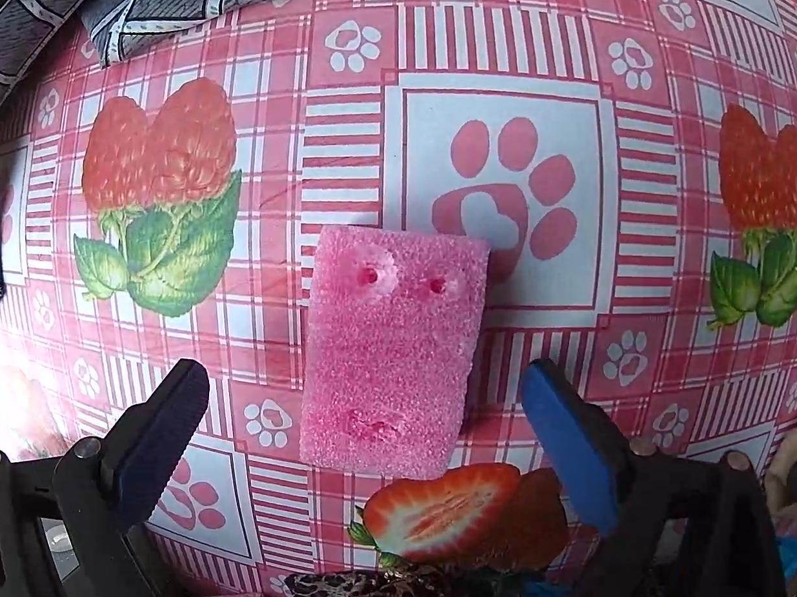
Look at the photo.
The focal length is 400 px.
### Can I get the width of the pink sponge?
0.041 m

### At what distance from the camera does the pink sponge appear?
0.093 m

